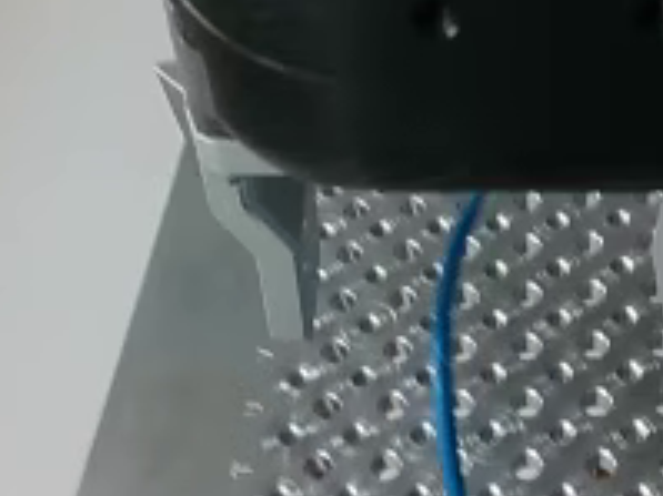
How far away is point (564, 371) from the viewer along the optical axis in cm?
29.6

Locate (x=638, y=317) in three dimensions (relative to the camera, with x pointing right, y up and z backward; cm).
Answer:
(9.3, -2.1, -30.2)

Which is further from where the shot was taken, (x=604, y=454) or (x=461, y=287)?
(x=461, y=287)

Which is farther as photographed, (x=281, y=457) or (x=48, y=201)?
(x=48, y=201)

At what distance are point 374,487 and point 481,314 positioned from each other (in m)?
0.07

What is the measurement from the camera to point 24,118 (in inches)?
62.04

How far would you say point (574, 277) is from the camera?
314 millimetres

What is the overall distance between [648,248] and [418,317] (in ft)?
0.25

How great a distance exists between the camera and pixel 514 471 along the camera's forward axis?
278mm

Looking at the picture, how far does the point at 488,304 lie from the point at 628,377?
0.160ft

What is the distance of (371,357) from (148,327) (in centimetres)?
7.8

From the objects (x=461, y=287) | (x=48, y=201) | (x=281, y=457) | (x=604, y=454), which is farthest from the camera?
(x=48, y=201)

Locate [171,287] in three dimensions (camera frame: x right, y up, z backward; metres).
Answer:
(-0.054, -0.014, -0.348)

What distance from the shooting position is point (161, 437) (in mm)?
310

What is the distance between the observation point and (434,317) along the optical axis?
1.013 feet

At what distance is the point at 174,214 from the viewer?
0.37 m

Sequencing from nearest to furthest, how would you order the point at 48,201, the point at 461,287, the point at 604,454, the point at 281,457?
the point at 604,454 → the point at 281,457 → the point at 461,287 → the point at 48,201

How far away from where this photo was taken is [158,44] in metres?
1.62

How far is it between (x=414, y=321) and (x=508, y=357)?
0.03m

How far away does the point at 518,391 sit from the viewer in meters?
0.29

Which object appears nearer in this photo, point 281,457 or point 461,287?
point 281,457

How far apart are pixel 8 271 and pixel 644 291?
120.1 cm

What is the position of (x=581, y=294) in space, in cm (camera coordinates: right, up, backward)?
(7.8, -1.5, -31.1)
